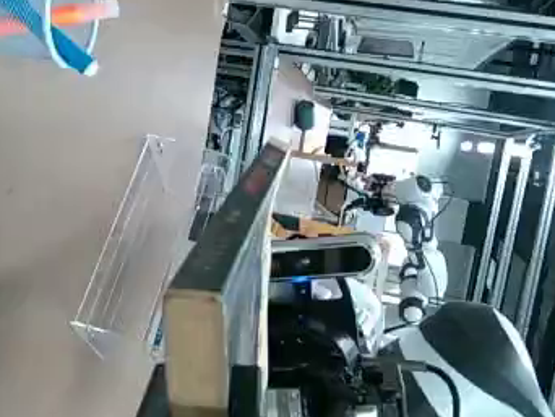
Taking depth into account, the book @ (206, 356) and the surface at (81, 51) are 41.9 centimetres apart.
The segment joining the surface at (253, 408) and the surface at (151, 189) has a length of 92.9 centimetres.
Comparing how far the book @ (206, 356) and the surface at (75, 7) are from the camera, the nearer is the book @ (206, 356).
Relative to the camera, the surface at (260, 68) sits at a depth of 187.8 centimetres.
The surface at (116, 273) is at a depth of 94.1 centimetres.
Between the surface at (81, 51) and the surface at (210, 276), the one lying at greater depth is the surface at (81, 51).
